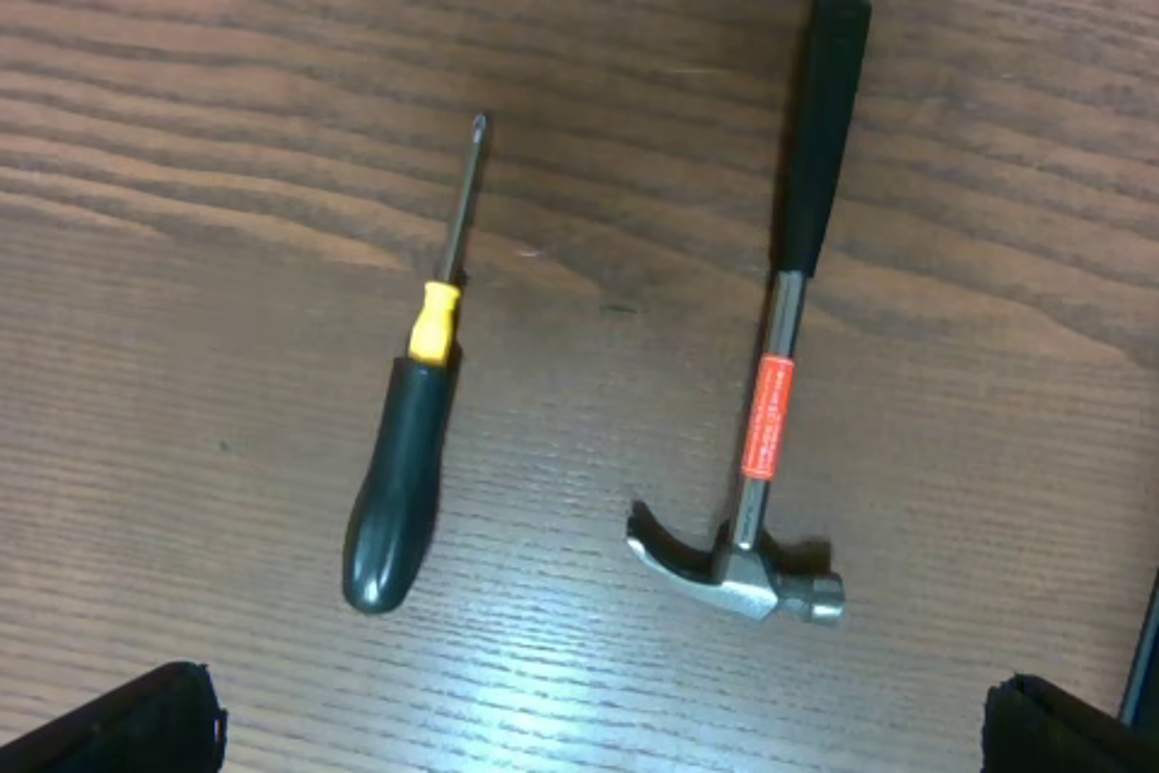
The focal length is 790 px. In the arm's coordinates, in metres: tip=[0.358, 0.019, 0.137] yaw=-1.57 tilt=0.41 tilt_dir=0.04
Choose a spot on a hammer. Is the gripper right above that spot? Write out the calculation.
Hammer: at (756, 484)
Where the gripper would land: (609, 520)
Error right in the image ≈ 0.043 m
Error up in the image ≈ 0.013 m
Image right, in the arm's axes = (cos(yaw), sin(yaw)) = (cos(-1.57), sin(-1.57)) = (0.001, -1.000)
Image up, in the arm's axes = (-sin(yaw), cos(yaw)) = (1.000, 0.001)
Move = error right * image right + error up * image up = 0.043 * (0.001, -1.000) + 0.013 * (1.000, 0.001) = (0.013, -0.043) m
Goal = tip + move = (0.358, 0.019) + (0.013, -0.043) = (0.371, -0.024) m
Length of the move = sqrt(0.013^2 + (-0.043)^2) = 0.045 m
Lined up (within 0.02 m)? 0.045 >= 0.02, so no
